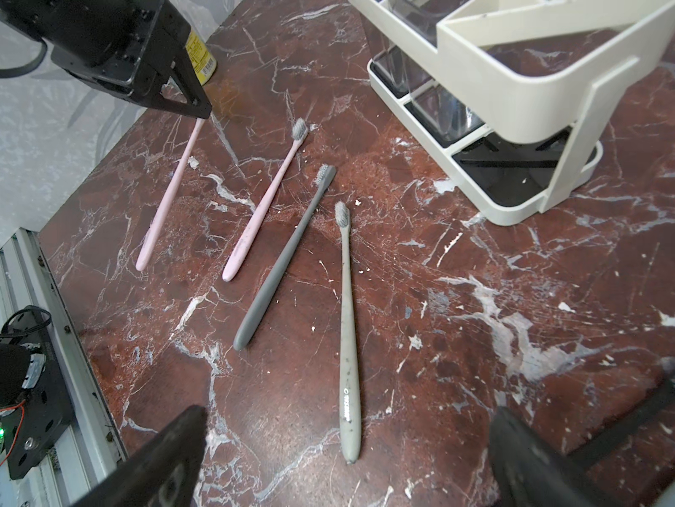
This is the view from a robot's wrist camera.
distance camera to pixel (x=588, y=231):
188 millimetres.
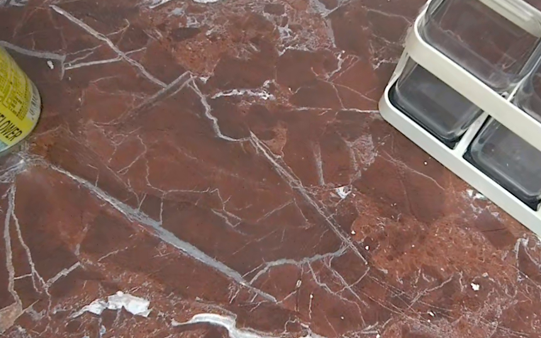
distance camera to pixel (x=112, y=293):
318 millimetres.
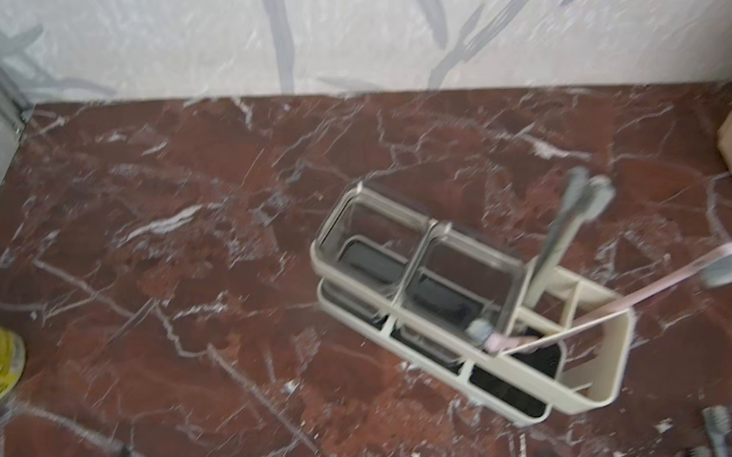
distance camera to pixel (x=235, y=114):
515 millimetres.
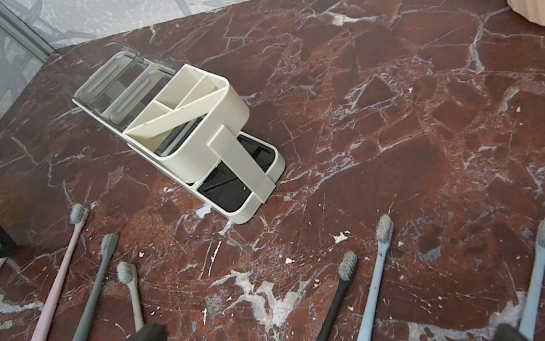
distance camera to pixel (x=151, y=275):
359 millimetres.
